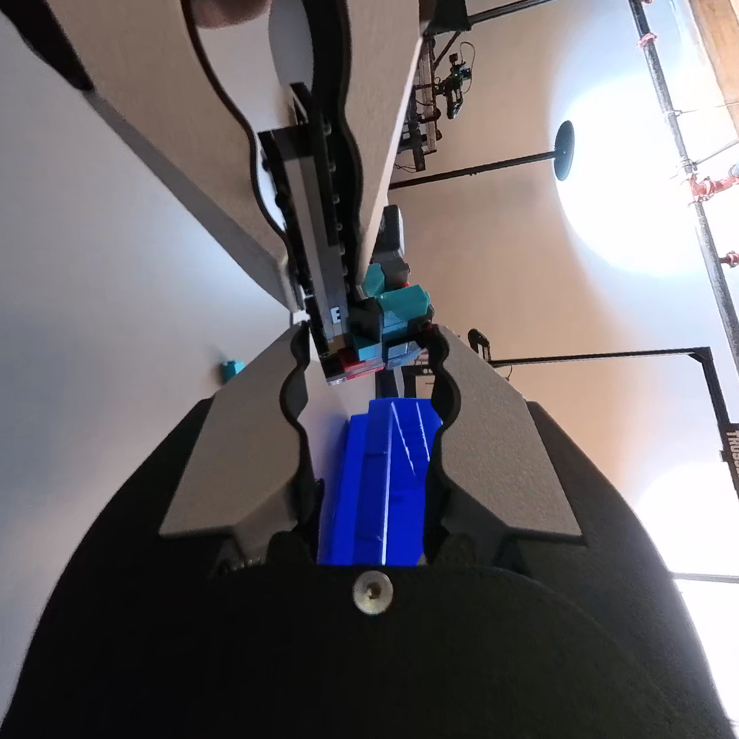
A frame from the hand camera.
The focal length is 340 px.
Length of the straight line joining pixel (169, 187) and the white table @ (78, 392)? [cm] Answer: Best guess: 8 cm.
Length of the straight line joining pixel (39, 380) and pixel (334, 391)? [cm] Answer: Best guess: 25 cm.
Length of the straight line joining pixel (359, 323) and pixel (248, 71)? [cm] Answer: Best guess: 23 cm.
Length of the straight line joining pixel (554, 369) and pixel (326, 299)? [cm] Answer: Best guess: 283 cm.
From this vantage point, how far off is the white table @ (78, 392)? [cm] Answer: 11 cm or so.
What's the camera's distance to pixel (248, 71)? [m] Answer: 0.23 m, roughly.
